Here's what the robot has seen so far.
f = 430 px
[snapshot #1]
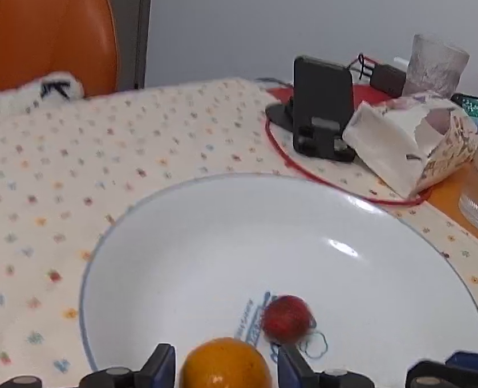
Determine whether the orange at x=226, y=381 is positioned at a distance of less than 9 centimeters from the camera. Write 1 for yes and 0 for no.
0

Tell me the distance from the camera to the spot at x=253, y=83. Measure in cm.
57.0 centimeters

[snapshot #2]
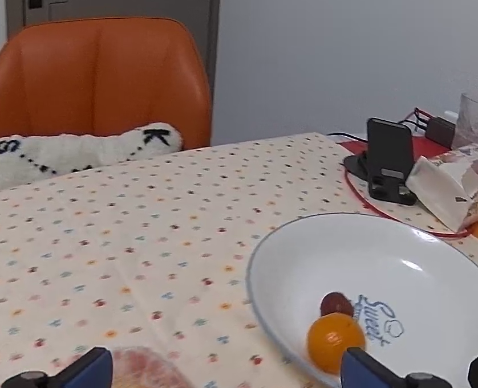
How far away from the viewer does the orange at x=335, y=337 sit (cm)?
24.7 centimeters

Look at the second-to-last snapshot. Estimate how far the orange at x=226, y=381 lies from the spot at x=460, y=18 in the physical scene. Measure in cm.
86.8 centimeters

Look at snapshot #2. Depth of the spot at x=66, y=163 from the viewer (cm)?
70.6 centimeters

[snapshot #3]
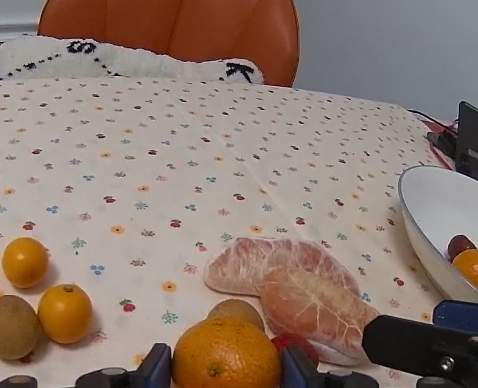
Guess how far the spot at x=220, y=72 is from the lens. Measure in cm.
71.2 centimeters

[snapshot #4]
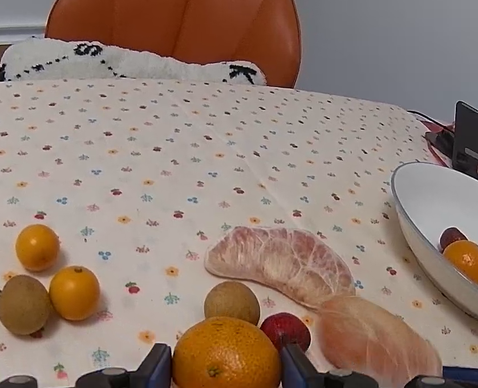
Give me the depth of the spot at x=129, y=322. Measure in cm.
19.5 centimeters

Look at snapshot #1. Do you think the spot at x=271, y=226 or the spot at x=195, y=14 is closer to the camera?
the spot at x=271, y=226

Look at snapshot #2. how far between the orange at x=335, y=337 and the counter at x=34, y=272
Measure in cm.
25.1 centimeters

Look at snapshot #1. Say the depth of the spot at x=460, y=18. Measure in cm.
73.5 centimeters

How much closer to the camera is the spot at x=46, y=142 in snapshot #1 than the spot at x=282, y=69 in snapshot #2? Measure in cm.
113.6 centimeters

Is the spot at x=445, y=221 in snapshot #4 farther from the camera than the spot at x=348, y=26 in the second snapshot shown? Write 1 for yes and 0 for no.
0

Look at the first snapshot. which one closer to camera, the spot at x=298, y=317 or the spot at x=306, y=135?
the spot at x=298, y=317

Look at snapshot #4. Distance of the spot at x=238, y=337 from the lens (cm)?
14.4 centimeters

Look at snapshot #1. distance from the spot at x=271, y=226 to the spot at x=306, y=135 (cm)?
17.6 centimeters

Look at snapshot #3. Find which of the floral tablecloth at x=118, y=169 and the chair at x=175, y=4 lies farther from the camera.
the chair

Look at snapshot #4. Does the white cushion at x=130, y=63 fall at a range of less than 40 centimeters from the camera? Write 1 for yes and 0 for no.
0

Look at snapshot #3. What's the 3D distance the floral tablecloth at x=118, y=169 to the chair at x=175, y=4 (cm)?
59.3 centimeters

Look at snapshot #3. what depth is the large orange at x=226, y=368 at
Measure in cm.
13.6 centimeters

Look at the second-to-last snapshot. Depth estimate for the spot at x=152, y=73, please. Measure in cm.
69.9 centimeters

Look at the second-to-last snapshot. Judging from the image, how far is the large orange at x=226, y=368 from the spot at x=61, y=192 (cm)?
17.6 centimeters

